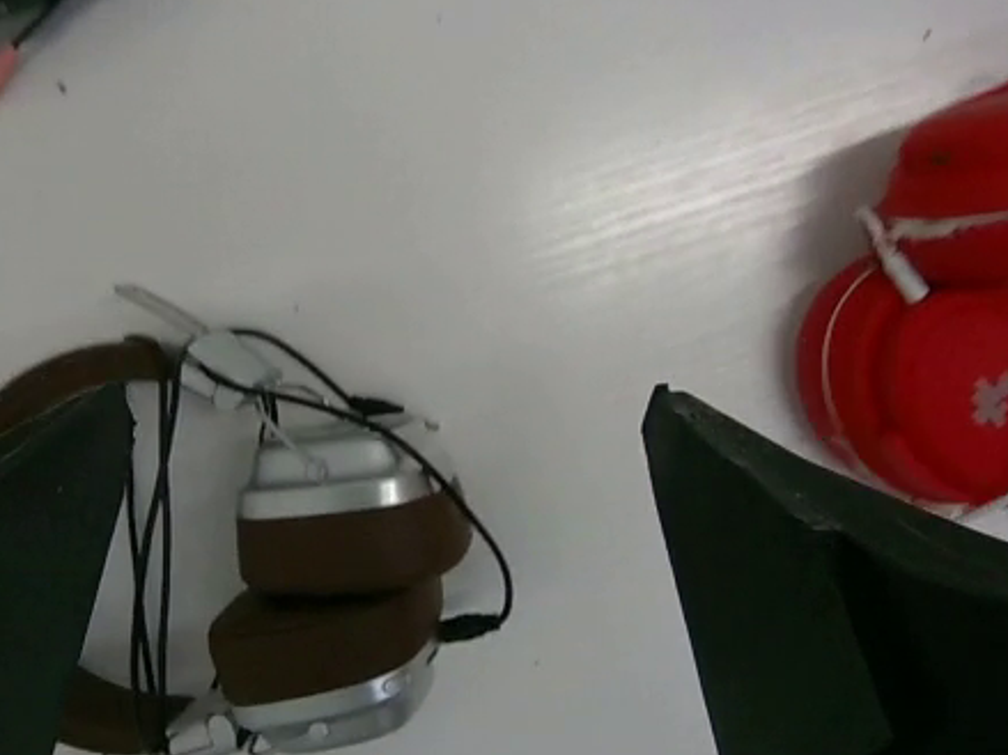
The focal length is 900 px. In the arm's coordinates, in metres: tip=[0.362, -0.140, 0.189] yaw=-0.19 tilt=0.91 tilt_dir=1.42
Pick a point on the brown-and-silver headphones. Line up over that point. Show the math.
Brown-and-silver headphones: at (338, 593)
Where the gripper would land: (432, 361)
Gap right in the image ≈ -0.026 m
Gap up in the image ≈ -0.066 m
Image right, in the arm's axes = (cos(yaw), sin(yaw)) = (cos(-0.19), sin(-0.19)) = (0.982, -0.189)
Image up, in the arm's axes = (-sin(yaw), cos(yaw)) = (0.189, 0.982)
Move = gap right * image right + gap up * image up = -0.026 * (0.982, -0.189) + (-0.066) * (0.189, 0.982) = (-0.038, -0.060) m
New position = tip + move = (0.362, -0.140) + (-0.038, -0.060) = (0.324, -0.200) m
Distance to move = sqrt((-0.038)^2 + (-0.060)^2) = 0.071 m
Lined up already (within 0.02 m)? 0.071 >= 0.02, so no
